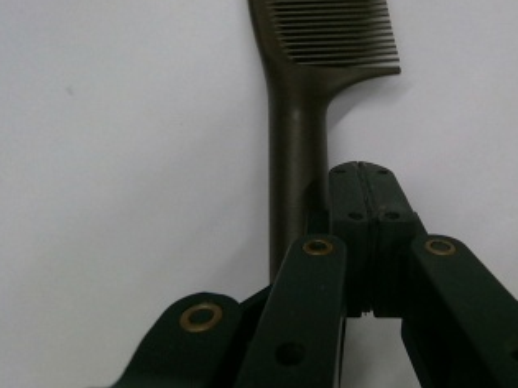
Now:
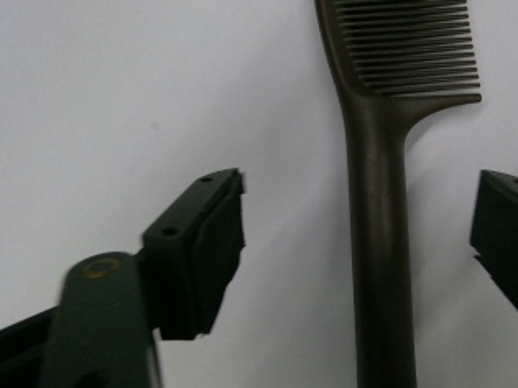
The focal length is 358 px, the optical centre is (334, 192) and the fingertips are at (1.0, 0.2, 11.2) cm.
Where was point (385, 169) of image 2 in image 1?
[306, 129]
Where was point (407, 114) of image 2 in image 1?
[328, 82]
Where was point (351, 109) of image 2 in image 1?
[275, 73]
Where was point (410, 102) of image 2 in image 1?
[332, 71]
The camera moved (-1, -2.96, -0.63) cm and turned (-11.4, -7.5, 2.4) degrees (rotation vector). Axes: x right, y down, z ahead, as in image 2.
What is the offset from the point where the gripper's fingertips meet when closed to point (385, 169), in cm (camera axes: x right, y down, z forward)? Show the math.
In image 1: (306, 129)
Lens distortion: small
With the camera's turn undone = (306, 129) rotated by (11.4, 7.5, -2.4) degrees = (349, 52)
Shift in y = 52 - 169 = -117 px
Pixels from centre = 52 - 192 = -140 px
Depth = (focal length * move down - pixels from centre * move ahead) / shift = (358 * (-2.96) - (-140) * (-0.63)) / (-117) = (-1059.68 - 88.2) / (-117) = -1147.88 / (-117) = 9.8 cm
Right of the camera = (x - centre x) * depth / focal length = (385 - 334) * 9.8 / 358 = 1.4 cm
Down from the camera = (y - centre y) * depth / focal length = (169 - 192) * 9.8 / 358 = -0.6 cm
Offset = (right, down, depth) - fingertips = (1.4, -0.6, 9.8) - (1.0, 0.2, 11.2) = (0.4, -0.8, -1.4) cm
If I closed now, would that point be between the fingertips? maybe
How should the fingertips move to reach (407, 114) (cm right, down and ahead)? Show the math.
In image 1: (328, 82)
Lens distortion: small
With the camera's turn undone = (328, 82) rotated by (11.4, 7.5, -2.4) degrees = (370, -4)
Shift in y = -4 - 114 = -118 px
Pixels from centre = -4 - 192 = -196 px
Depth = (focal length * move down - pixels from centre * move ahead) / shift = (358 * (-2.96) - (-196) * (-0.63)) / (-118) = (-1059.68 - 123.48) / (-118) = -1183.16 / (-118) = 10.0 cm
Right of the camera = (x - centre x) * depth / focal length = (407 - 334) * 10.0 / 358 = 2.0 cm
Down from the camera = (y - centre y) * depth / focal length = (114 - 192) * 10.0 / 358 = -2.2 cm
Offset = (right, down, depth) - fingertips = (2.0, -2.2, 10.0) - (1.0, 0.2, 11.2) = (1.0, -2.4, -1.2) cm
If I closed now, would that point be between the fingertips? no
